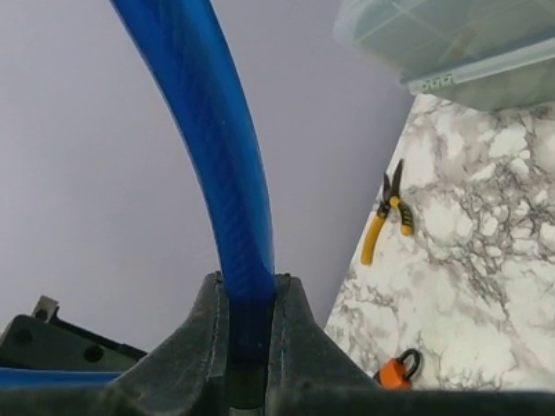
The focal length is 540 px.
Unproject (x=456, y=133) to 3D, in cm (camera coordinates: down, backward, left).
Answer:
(-9.6, -69.2, -23.0)

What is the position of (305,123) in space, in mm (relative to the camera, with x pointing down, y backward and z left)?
(-133, -863, -45)

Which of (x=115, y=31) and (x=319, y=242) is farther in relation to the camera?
(x=319, y=242)

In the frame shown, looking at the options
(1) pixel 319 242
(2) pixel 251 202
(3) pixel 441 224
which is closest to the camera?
(2) pixel 251 202

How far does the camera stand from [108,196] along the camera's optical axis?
0.81 metres

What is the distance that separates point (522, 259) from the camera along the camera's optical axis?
1.653 feet

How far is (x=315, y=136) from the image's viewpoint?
2.852 ft

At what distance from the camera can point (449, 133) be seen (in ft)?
2.32

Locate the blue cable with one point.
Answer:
(184, 61)

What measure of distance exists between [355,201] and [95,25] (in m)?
0.48

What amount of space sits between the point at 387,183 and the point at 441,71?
295mm

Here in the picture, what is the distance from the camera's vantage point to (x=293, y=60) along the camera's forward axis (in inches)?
33.24

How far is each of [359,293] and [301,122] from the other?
28.2cm

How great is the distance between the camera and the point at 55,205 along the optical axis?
0.79 meters

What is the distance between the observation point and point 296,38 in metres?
0.84

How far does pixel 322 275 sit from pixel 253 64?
1.176 ft

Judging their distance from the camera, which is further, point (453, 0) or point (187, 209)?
point (187, 209)

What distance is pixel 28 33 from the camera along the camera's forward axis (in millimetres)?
751
